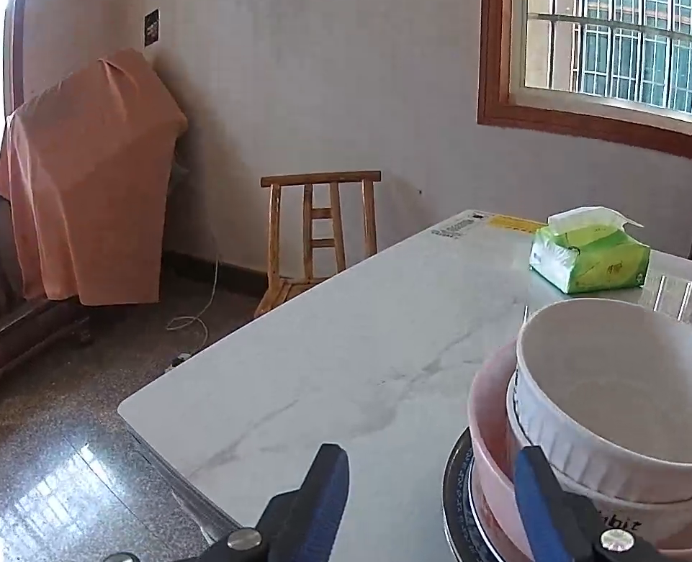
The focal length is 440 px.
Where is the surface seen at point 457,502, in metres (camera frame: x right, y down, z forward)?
(0.057, 0.118, 0.208)

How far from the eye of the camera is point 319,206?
157.0 cm

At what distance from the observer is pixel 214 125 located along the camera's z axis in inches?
77.22

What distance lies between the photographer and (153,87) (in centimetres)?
192.0

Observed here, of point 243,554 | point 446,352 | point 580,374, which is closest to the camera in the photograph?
point 243,554

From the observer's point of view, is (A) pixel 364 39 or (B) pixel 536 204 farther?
(A) pixel 364 39

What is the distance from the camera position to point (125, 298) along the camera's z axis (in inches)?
75.64

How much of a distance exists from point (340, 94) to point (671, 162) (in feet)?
3.677

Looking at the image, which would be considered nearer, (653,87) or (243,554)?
(243,554)

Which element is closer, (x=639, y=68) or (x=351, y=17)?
(x=639, y=68)

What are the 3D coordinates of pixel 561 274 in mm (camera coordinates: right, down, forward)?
(255, -12, 485)

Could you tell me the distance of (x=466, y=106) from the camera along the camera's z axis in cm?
127.0

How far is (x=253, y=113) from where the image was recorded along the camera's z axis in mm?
1796

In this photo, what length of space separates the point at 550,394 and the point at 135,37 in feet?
9.371

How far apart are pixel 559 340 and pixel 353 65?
149.2 centimetres

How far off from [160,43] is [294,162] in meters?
1.213

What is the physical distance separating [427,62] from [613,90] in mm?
613

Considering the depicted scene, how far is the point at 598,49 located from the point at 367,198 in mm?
933

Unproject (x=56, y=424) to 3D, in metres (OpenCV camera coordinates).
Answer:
(-1.153, 0.490, 1.383)

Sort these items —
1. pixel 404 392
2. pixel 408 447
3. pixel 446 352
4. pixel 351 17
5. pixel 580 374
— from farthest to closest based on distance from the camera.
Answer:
pixel 351 17, pixel 446 352, pixel 404 392, pixel 408 447, pixel 580 374

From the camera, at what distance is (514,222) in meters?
0.751

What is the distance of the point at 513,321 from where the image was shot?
0.435 metres

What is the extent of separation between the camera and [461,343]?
1.325ft
